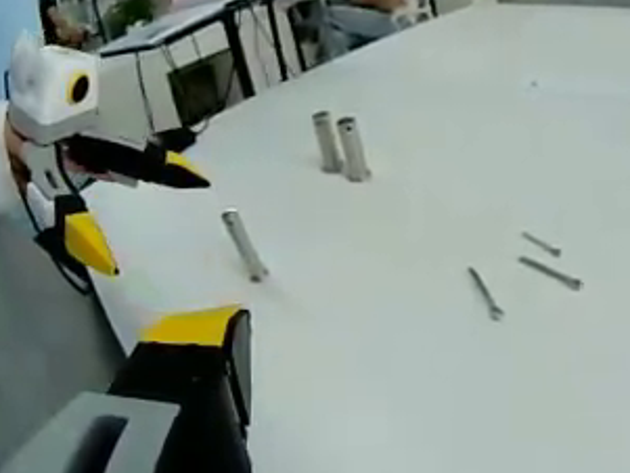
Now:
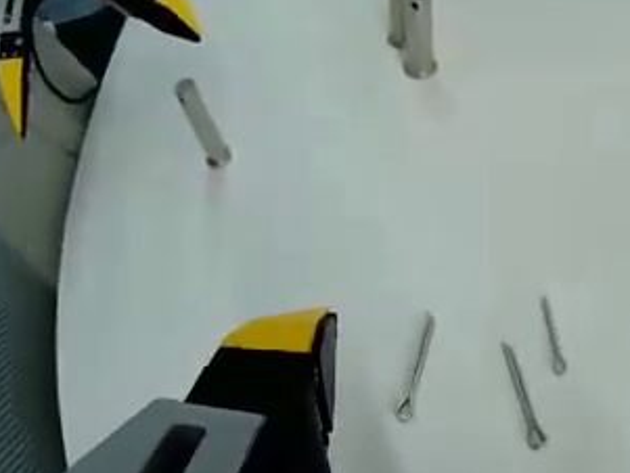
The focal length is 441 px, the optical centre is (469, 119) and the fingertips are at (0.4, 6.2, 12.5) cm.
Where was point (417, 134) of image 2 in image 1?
[390, 214]
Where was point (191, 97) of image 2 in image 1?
[236, 223]
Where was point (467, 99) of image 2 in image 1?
[410, 182]
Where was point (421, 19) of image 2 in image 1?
[354, 138]
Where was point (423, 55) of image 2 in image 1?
[360, 165]
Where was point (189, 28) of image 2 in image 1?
[200, 178]
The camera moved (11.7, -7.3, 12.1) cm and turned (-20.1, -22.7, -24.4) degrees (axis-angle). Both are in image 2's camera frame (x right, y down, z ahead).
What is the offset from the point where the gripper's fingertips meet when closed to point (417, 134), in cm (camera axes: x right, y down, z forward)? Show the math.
In image 1: (390, 214)
Lens distortion: small
With the camera's turn undone = (390, 214) rotated by (20.1, 22.7, 24.4) degrees = (565, 57)
Shift in x = 565 − 417 = 148 px
Pixels from centre = 565 − 469 = 96 px
Depth = (focal length × move right − pixels from centre × move ahead) / shift = (441 × 11.7 − 96 × 12.1) / 148 = (5159.7 − 1161.6) / 148 = 3998.1 / 148 = 27.0 cm
Right of the camera = (x − centre x) × depth / focal length = (417 − 469) × 27.0 / 441 = -3.2 cm
Down from the camera = (y − centre y) × depth / focal length = (134 − 119) × 27.0 / 441 = 0.9 cm
From the fingertips = (right, down, depth) − fingertips = (-3.2, 0.9, 27.0) − (0.4, 6.2, 12.5) = (-3.6, -5.3, 14.5) cm
If I closed now, would that point be between the fingertips? no
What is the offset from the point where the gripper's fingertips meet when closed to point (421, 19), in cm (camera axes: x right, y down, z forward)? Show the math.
In image 1: (354, 138)
Lens distortion: small
With the camera's turn undone = (354, 138) rotated by (20.1, 22.7, 24.4) degrees = (564, -31)
Shift in x = 564 − 421 = 143 px
Pixels from centre = 564 − 469 = 95 px
Depth = (focal length × move right − pixels from centre × move ahead) / shift = (441 × 11.7 − 95 × 12.1) / 143 = (5159.7 − 1149.5) / 143 = 4010.2 / 143 = 28.0 cm
Right of the camera ≈ -3.1 cm
Down from the camera ≈ -6.5 cm
From the fingertips = (right, down, depth) − fingertips = (-3.1, -6.5, 28.0) − (0.4, 6.2, 12.5) = (-3.5, -12.7, 15.5) cm
If I closed now, would that point be between the fingertips? no
